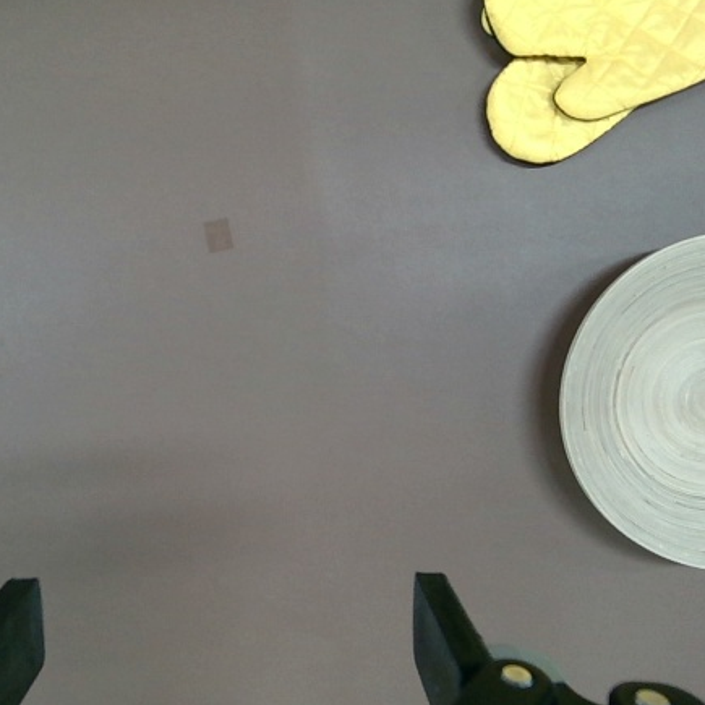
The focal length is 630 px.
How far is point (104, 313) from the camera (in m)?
0.599
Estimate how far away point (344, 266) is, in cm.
58.8
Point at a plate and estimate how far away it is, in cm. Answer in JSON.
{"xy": [675, 367], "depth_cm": 56.5}
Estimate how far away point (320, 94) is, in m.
0.583
